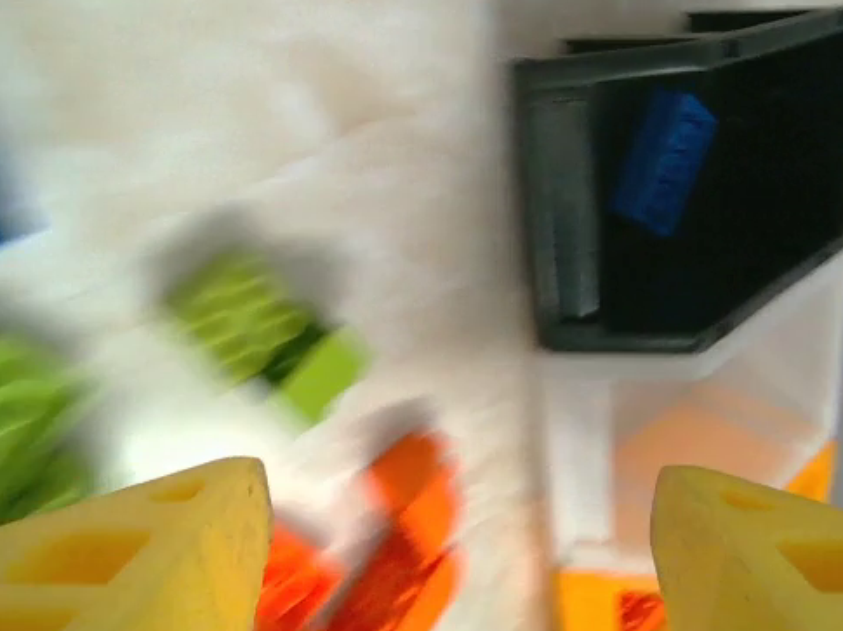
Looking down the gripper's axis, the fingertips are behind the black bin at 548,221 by seven inches.
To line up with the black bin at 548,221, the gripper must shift right.
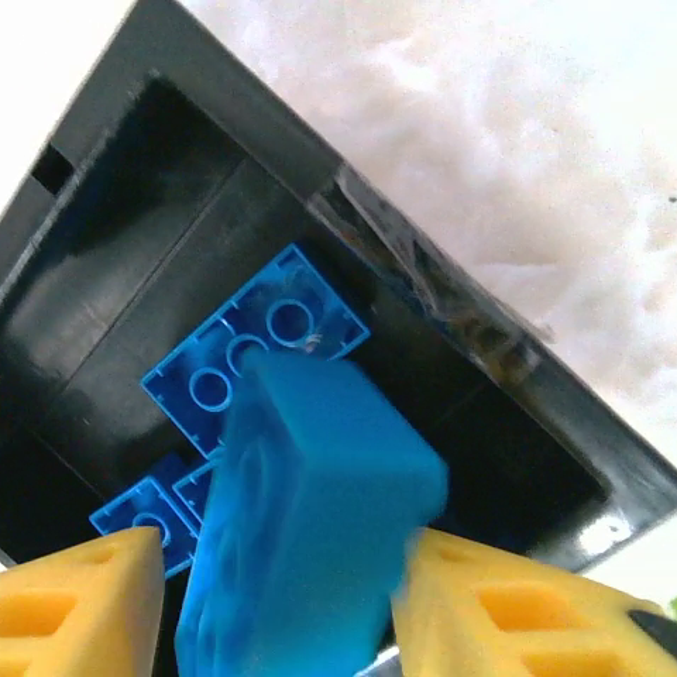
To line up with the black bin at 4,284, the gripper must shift left.
